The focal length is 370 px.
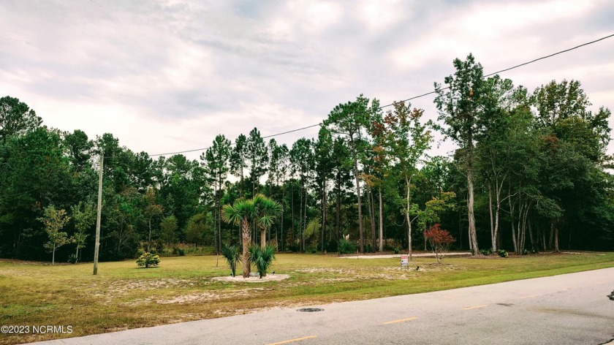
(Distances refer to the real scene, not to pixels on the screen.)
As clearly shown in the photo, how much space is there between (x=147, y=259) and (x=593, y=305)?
25667 mm

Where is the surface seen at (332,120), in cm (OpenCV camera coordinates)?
(321, -647, 4581)

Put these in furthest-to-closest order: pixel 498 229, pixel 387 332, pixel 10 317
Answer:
pixel 498 229
pixel 10 317
pixel 387 332

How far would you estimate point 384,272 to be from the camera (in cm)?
2102

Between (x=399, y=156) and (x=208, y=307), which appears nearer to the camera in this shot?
(x=208, y=307)

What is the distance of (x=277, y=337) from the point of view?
21.1 ft

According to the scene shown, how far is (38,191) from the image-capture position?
3819cm

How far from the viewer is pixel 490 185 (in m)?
41.5

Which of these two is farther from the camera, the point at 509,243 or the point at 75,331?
the point at 509,243

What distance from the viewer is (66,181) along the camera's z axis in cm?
3959

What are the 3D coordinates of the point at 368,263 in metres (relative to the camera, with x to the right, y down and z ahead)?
(4.71, 6.94, 28.20)

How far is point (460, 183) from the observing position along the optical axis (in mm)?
48562

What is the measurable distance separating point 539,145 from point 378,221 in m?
29.7

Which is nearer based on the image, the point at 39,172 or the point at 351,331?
the point at 351,331

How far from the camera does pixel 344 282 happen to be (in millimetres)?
16219

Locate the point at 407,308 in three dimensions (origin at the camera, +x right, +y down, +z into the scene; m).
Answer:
(2.48, 3.36, 9.12)

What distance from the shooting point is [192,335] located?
666 cm

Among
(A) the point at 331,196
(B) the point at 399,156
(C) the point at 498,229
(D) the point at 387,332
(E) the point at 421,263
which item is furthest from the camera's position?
(A) the point at 331,196

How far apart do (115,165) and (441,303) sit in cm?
7273

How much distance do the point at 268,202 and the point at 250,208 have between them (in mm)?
1017

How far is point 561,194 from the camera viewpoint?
39781mm

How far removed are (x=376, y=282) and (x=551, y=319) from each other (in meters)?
8.87

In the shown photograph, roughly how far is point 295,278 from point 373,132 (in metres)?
28.0
